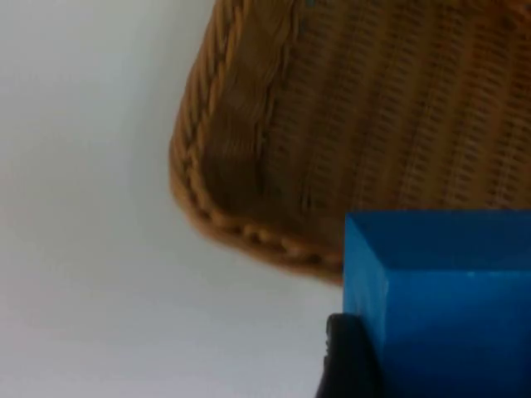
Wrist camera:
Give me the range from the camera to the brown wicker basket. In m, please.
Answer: I'd estimate 0.266 metres.
